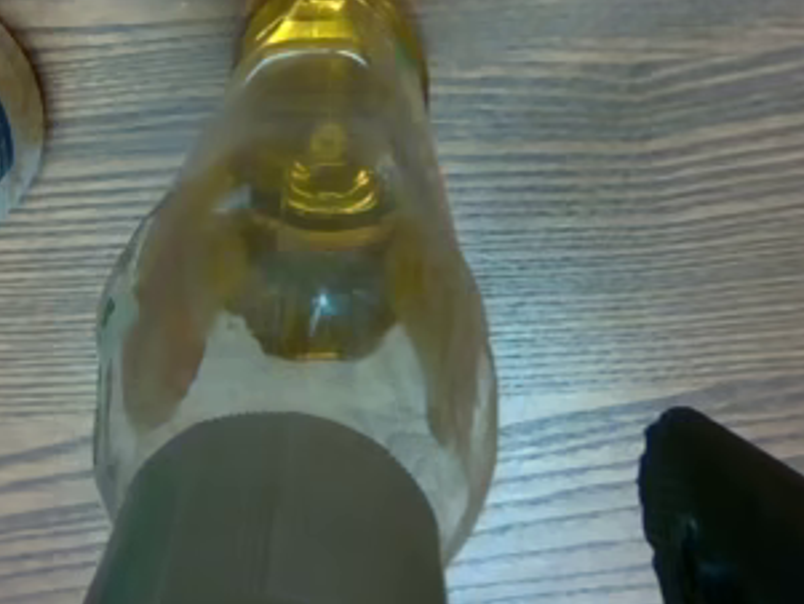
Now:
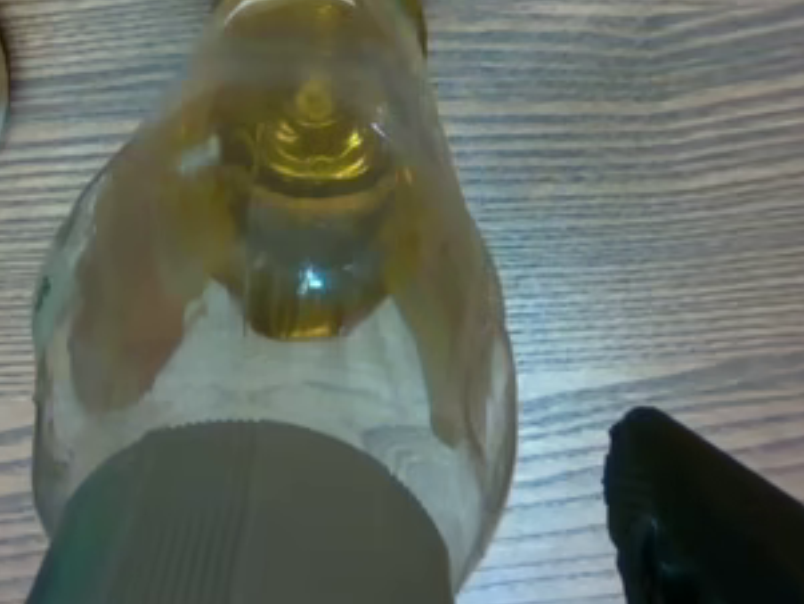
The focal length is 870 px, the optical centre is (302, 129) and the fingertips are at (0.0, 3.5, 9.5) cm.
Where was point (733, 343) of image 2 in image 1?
[720, 367]
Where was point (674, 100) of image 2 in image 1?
[659, 140]
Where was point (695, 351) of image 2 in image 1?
[685, 375]
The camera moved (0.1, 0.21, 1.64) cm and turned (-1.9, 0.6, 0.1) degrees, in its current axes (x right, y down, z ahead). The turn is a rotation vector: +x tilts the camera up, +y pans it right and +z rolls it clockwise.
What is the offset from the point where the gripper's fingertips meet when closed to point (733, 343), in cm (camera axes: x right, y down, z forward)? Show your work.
Same point in image 1: (720, 367)
Lens distortion: small
Without the rotation = (720, 367) rotated by (1.9, -0.6, -0.1) degrees = (706, 334)
Parallax in x = 706 − 733 = -27 px
Pixels from centre = 706 − 302 = 404 px
Depth = (focal length × move right − pixels from centre × move ahead) ÷ parallax = (870 × 0.1 − 404 × 1.64) ÷ (-27) = (87 − 662.56) ÷ (-27) = -575.56 ÷ (-27) = 21.3 cm
Right of the camera ≈ 10.7 cm
Down from the camera ≈ 5.3 cm
From the fingertips = (right, down, depth) − fingertips = (10.7, 5.3, 21.3) − (0.0, 3.5, 9.5) = (10.7, 1.8, 11.8) cm
Between the fingers? no
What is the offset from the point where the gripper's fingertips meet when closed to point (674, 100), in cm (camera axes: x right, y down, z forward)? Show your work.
Same point in image 1: (659, 140)
Lens distortion: small
Without the rotation = (659, 140) rotated by (1.9, -0.6, -0.1) degrees = (648, 111)
Parallax in x = 648 − 674 = -26 px
Pixels from centre = 648 − 302 = 346 px
Depth = (focal length × move right − pixels from centre × move ahead) ÷ parallax = (870 × 0.1 − 346 × 1.64) ÷ (-26) = (87 − 567.44) ÷ (-26) = -480.44 ÷ (-26) = 18.5 cm
Right of the camera = (x − centre x) × depth ÷ focal length = (674 − 302) × 18.5 ÷ 870 = 7.9 cm
Down from the camera = (y − centre y) × depth ÷ focal length = (100 − 129) × 18.5 ÷ 870 = -0.6 cm
From the fingertips = (right, down, depth) − fingertips = (7.9, -0.6, 18.5) − (0.0, 3.5, 9.5) = (7.9, -4.1, 9.0) cm
Between the fingers? no
